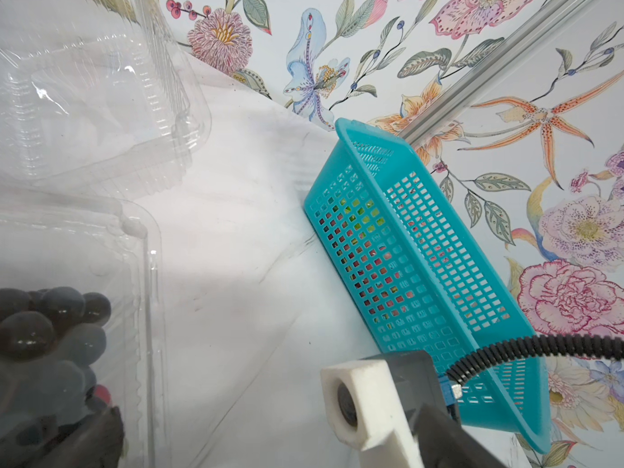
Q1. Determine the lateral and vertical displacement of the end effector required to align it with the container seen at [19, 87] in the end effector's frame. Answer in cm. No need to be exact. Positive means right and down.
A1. (-19, -9)

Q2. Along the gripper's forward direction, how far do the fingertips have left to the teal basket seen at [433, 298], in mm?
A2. 171

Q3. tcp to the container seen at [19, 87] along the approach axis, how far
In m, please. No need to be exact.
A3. 0.19

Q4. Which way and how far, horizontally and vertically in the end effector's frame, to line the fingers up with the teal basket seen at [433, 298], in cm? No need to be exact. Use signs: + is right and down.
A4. (+15, +7)

